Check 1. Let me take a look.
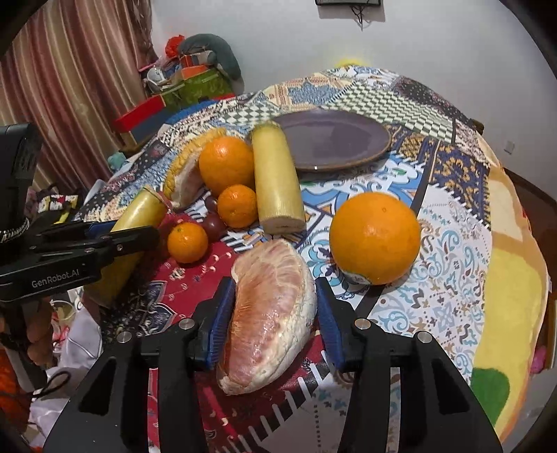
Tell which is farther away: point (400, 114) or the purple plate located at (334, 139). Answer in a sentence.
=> When point (400, 114) and the purple plate located at (334, 139) are compared by camera distance, the farther is point (400, 114).
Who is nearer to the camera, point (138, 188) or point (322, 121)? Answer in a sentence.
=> Of point (138, 188) and point (322, 121), nearest the camera position is point (138, 188).
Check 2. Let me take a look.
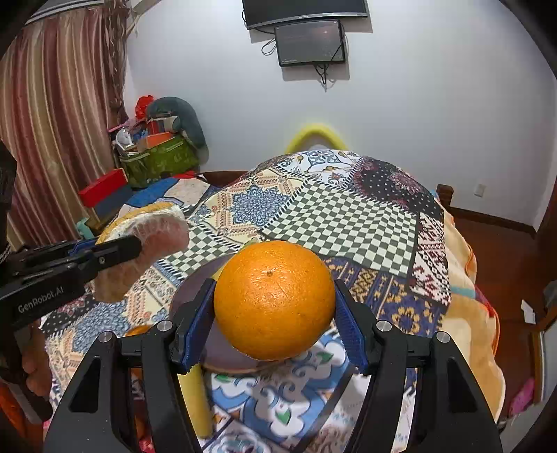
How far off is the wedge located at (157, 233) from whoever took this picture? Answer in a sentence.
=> In camera coordinates, the wedge located at (157, 233) has a depth of 159 mm.
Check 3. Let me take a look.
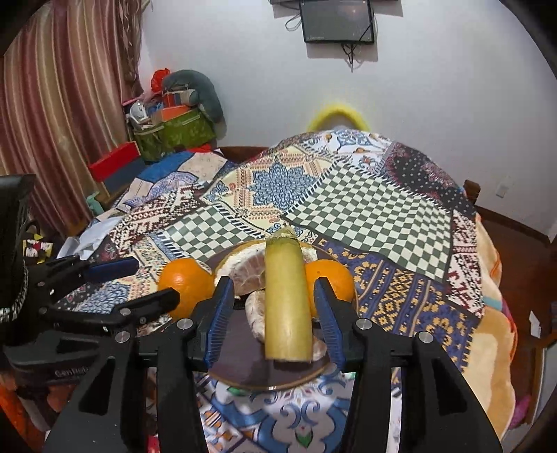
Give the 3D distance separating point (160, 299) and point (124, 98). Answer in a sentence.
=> The segment joining point (160, 299) and point (124, 98) has a length of 2013 mm.
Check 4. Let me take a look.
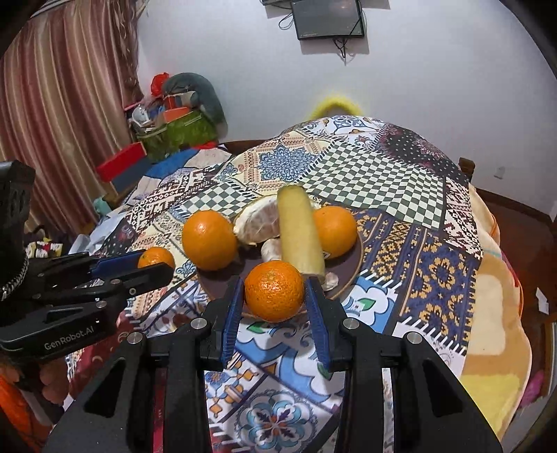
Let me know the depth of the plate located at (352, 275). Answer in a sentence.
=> The depth of the plate located at (352, 275) is 194 mm.
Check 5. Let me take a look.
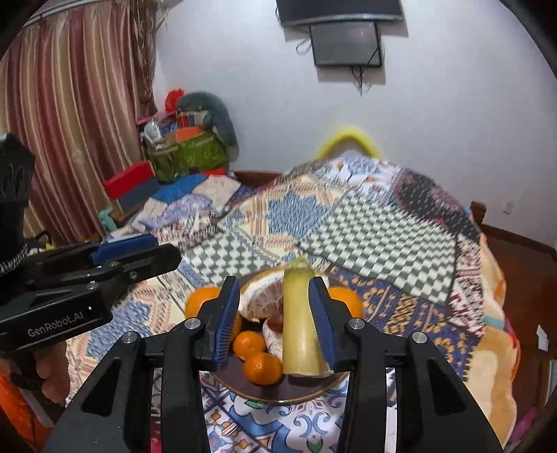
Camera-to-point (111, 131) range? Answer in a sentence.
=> Relative to the camera, point (111, 131) sits at a depth of 1222 mm.
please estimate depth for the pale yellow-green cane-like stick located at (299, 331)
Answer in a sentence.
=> The pale yellow-green cane-like stick located at (299, 331) sits 170 mm from the camera.
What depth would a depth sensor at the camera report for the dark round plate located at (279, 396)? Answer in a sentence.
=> The distance between the lens and the dark round plate located at (279, 396) is 157 mm.
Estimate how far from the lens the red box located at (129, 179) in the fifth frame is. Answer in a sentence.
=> Relative to the camera, the red box located at (129, 179) in the fifth frame sits at a depth of 905 mm.
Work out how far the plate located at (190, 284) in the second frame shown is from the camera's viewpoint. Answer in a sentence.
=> The camera is separated from the plate located at (190, 284) in the second frame shown by 286 mm.
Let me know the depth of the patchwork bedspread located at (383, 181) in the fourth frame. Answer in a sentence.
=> The patchwork bedspread located at (383, 181) in the fourth frame sits 345 mm from the camera.
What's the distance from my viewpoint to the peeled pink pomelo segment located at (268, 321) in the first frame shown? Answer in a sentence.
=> From the lens, the peeled pink pomelo segment located at (268, 321) in the first frame shown is about 93 mm away.
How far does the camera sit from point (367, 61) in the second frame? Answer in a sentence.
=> Point (367, 61) in the second frame sits 848 mm from the camera.
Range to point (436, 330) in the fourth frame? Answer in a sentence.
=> The distance between the camera and point (436, 330) in the fourth frame comes out to 143 mm.
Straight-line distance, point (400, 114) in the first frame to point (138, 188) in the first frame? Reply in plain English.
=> Straight-line distance, point (400, 114) in the first frame to point (138, 188) in the first frame: 472 mm.
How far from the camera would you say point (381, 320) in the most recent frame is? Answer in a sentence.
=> The distance between the lens and point (381, 320) in the most recent frame is 218 mm.
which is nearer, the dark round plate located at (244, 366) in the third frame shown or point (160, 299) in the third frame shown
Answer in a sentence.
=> Comparing the dark round plate located at (244, 366) in the third frame shown with point (160, 299) in the third frame shown, the nearer to the camera is point (160, 299) in the third frame shown.
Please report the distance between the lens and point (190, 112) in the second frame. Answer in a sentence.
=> The camera is separated from point (190, 112) in the second frame by 1353 mm.
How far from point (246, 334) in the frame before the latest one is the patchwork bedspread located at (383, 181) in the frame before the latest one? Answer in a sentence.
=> The distance separating the patchwork bedspread located at (383, 181) in the frame before the latest one and point (246, 334) in the frame before the latest one is roughly 332 mm.
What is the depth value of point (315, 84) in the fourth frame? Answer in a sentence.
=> Point (315, 84) in the fourth frame has a depth from the camera of 1099 mm.
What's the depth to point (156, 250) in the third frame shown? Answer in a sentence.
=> The estimated depth of point (156, 250) in the third frame shown from the camera is 295 mm.
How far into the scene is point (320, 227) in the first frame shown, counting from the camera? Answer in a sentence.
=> The camera is separated from point (320, 227) in the first frame shown by 169 mm.
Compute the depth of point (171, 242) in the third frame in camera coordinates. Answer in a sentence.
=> From the look of it, point (171, 242) in the third frame is 310 mm from the camera.
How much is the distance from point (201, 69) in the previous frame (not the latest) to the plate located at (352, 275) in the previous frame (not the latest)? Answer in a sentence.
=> From point (201, 69) in the previous frame (not the latest) to the plate located at (352, 275) in the previous frame (not the latest) it is 1798 mm.
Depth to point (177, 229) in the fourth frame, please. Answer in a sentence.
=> From the look of it, point (177, 229) in the fourth frame is 309 mm from the camera.
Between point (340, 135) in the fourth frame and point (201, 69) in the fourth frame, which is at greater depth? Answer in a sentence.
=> As for point (340, 135) in the fourth frame and point (201, 69) in the fourth frame, the farther away is point (201, 69) in the fourth frame.
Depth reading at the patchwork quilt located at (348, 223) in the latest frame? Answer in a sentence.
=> From where the picture was taken, the patchwork quilt located at (348, 223) in the latest frame is about 390 mm away.
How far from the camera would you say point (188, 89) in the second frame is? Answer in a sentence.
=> Seen from the camera, point (188, 89) in the second frame lies at a depth of 1317 mm.
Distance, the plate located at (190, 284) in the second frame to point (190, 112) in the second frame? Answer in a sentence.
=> distance from the plate located at (190, 284) in the second frame to point (190, 112) in the second frame is roughly 1514 mm
